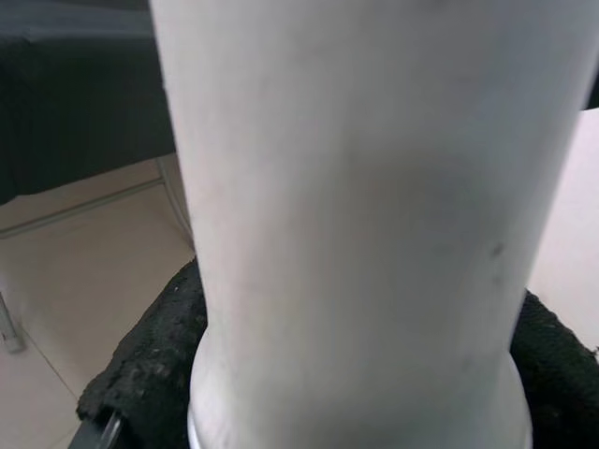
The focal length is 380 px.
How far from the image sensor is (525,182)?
3.86 inches

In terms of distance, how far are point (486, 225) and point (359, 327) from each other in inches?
1.04

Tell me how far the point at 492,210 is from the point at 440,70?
25 mm

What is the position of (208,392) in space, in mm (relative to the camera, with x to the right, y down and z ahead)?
(-16, 29, 66)

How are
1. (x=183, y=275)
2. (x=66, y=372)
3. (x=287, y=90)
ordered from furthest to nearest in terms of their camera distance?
1. (x=66, y=372)
2. (x=183, y=275)
3. (x=287, y=90)

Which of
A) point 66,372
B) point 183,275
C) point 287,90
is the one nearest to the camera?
point 287,90

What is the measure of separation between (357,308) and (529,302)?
38 mm

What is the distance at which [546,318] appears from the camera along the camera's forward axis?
0.229ft

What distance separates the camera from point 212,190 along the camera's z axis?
6.2 cm

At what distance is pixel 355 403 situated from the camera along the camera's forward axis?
2.62 inches

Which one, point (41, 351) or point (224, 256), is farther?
point (41, 351)

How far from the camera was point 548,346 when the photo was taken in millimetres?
65

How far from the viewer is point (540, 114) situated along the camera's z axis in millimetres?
64

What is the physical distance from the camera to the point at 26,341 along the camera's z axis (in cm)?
77.8

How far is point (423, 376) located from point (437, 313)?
0.012m

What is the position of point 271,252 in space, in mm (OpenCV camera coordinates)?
(-5, 4, 59)

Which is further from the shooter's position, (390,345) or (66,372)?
(66,372)

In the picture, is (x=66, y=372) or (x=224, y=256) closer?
(x=224, y=256)

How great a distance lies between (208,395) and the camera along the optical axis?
6.5 cm

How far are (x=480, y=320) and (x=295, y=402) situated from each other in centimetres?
3.5

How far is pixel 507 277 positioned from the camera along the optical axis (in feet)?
0.225

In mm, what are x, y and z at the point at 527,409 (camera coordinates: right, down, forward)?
(39, 32, 66)

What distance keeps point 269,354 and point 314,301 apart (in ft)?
0.044
